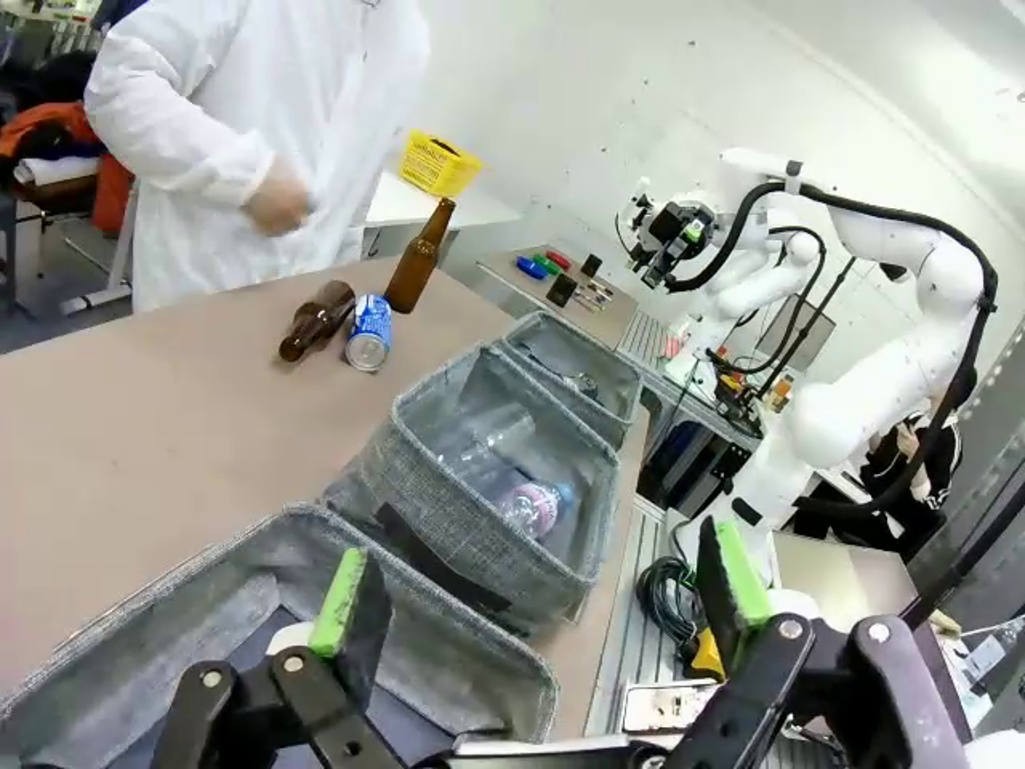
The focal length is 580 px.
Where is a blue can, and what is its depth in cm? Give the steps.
Position in the image: (370, 332)
Endpoints: (351, 328), (391, 338)
Size in pixels = sqrt((391 - 351)^2 + (338 - 328)^2) = 41 px
Real size ≈ 5.2 cm
Distance = focal length * real size / size in pixels = 580 * 5.2 / 41 = 73.6 cm
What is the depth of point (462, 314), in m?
1.040
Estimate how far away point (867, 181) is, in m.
2.614
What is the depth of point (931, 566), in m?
2.547
